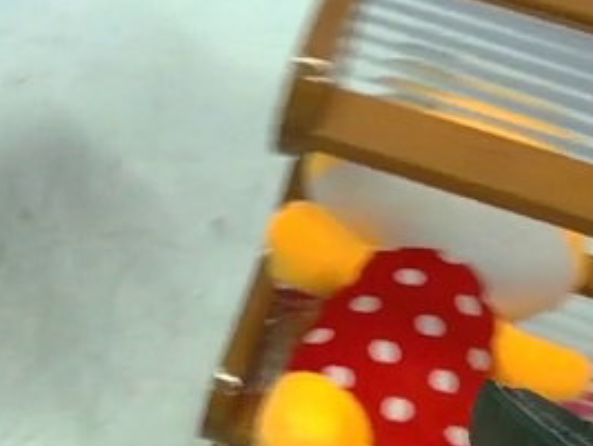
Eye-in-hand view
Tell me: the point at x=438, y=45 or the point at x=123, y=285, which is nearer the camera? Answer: Between the point at x=438, y=45 and the point at x=123, y=285, the one closer to the camera is the point at x=438, y=45.
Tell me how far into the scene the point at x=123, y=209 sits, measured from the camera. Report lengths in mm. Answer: From the viewpoint of this photo, the point at x=123, y=209 is 586 millimeters away.
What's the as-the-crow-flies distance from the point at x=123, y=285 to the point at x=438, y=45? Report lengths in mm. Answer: The segment joining the point at x=123, y=285 and the point at x=438, y=45 has a length of 314 millimeters.
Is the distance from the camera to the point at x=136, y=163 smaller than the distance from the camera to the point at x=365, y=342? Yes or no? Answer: no
